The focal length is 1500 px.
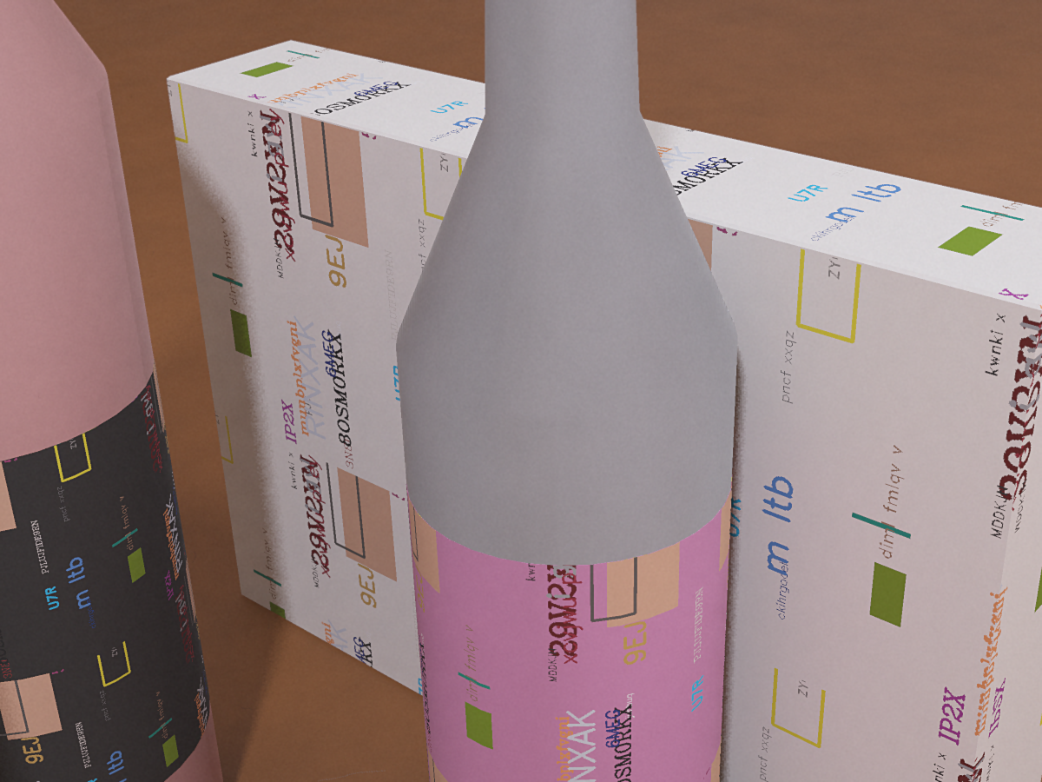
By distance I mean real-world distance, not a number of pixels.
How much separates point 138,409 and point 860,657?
0.632 ft

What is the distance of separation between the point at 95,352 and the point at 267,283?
0.401ft

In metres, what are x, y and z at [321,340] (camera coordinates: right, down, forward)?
(-0.063, -0.016, 0.471)

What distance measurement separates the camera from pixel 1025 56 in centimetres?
116.5

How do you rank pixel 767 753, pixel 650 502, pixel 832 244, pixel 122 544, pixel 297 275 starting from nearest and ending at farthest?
pixel 650 502
pixel 832 244
pixel 122 544
pixel 767 753
pixel 297 275

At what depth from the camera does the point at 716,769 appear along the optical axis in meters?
0.378

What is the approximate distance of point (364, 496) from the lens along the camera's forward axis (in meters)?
0.489

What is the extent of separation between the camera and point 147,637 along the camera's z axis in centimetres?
40.1

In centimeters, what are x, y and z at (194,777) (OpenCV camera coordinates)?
(-9.5, 11.2, 43.6)

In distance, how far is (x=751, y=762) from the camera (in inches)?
16.35

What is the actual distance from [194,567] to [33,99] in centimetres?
28.7

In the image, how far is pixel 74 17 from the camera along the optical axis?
136.4 centimetres

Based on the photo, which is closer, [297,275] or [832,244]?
[832,244]

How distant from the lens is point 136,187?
38.00 inches

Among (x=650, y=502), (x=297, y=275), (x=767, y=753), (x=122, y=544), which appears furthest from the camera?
(x=297, y=275)

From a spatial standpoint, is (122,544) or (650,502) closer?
(650,502)

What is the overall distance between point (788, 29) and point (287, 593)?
0.863 m

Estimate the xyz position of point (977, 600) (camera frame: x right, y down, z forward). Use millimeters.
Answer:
(105, 48, 344)

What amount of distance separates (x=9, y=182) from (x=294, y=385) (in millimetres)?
171

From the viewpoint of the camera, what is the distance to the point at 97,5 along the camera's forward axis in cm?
140.3

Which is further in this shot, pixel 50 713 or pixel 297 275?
pixel 297 275

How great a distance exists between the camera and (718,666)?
359 mm

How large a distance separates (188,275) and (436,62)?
0.431 meters
